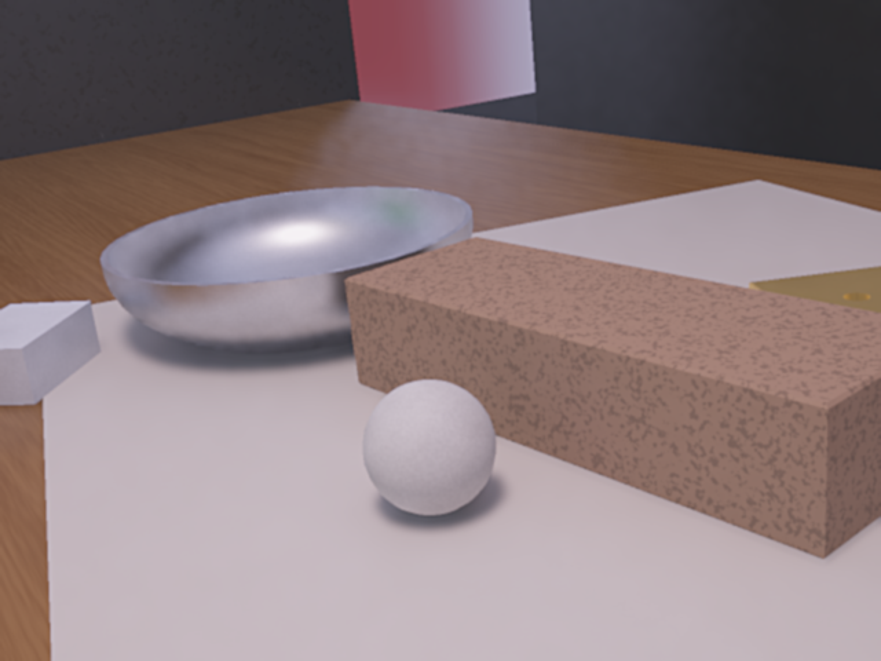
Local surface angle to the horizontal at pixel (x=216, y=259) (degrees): 47
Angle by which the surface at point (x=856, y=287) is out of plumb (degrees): 89
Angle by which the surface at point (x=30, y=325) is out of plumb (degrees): 90
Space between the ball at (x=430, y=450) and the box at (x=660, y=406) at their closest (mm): 20
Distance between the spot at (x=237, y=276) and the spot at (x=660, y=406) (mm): 239
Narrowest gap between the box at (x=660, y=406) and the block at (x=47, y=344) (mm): 104
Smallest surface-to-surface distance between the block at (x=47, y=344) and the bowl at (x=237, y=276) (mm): 9
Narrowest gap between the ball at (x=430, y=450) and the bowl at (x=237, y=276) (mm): 81
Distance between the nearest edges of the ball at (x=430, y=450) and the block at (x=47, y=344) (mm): 142
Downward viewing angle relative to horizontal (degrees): 19
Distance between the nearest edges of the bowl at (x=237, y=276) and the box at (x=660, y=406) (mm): 5
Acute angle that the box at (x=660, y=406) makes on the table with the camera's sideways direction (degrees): 49
